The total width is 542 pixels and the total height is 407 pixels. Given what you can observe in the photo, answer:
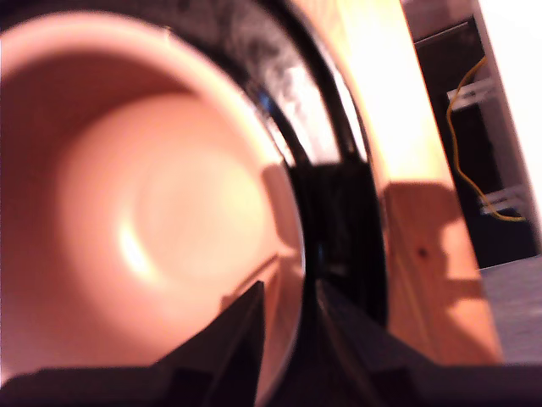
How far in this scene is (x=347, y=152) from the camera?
13.4 cm

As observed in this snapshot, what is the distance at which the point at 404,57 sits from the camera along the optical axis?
0.946 ft

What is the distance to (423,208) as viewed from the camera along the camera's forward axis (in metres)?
0.298

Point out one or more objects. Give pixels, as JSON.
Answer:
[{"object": "pot", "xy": [145, 212]}]

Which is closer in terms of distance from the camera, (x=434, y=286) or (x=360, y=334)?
(x=360, y=334)

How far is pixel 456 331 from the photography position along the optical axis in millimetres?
303

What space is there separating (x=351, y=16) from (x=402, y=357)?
0.906 feet

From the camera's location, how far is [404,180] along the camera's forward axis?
0.299m

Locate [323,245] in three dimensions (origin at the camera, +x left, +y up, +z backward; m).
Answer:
(-0.018, -0.016, -0.138)

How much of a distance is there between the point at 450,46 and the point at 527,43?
28.55 inches

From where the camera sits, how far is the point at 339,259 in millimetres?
137

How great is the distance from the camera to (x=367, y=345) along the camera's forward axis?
86 millimetres

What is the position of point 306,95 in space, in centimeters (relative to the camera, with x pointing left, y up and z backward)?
(-1.2, 3.7, -13.4)

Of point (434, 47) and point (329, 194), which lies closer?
point (329, 194)

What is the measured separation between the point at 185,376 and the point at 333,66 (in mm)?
107

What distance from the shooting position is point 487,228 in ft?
2.933

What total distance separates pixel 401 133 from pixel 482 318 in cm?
15.6

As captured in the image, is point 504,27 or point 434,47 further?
point 434,47
